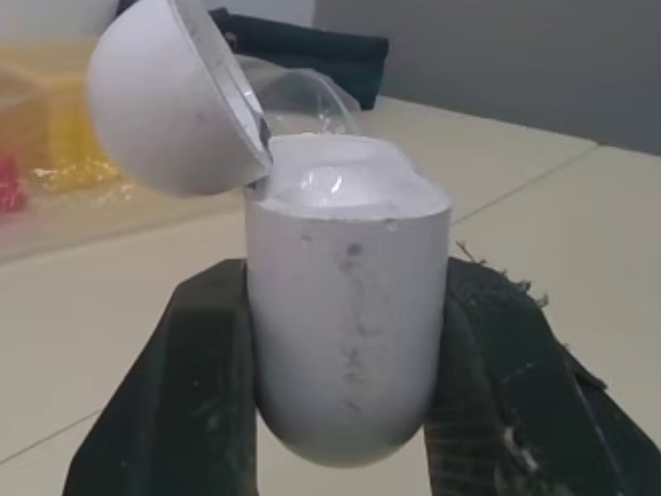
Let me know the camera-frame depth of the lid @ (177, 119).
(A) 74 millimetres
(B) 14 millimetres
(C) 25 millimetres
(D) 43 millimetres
A
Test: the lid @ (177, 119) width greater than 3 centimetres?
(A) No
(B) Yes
A
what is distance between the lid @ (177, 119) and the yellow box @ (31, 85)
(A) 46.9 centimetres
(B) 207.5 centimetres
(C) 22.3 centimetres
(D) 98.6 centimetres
A
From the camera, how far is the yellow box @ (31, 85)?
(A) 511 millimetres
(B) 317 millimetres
A
